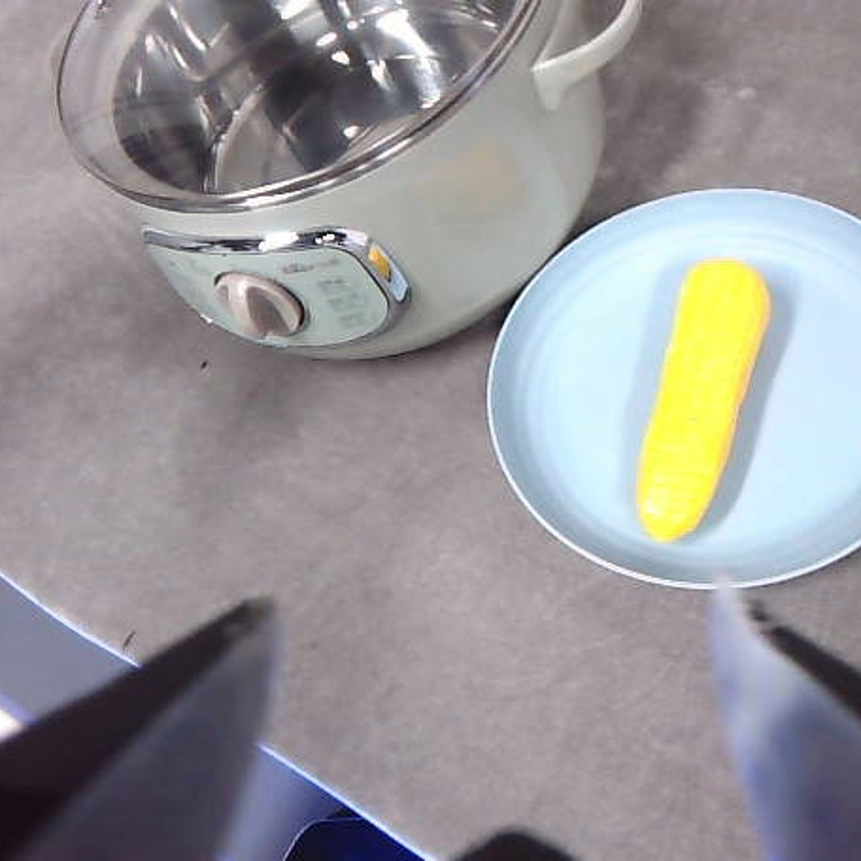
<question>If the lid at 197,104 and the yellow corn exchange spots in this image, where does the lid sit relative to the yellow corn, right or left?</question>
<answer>Right.</answer>
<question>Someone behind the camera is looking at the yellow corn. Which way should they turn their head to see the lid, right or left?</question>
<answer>Left.</answer>
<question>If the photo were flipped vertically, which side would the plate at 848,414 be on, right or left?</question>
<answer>Right.</answer>
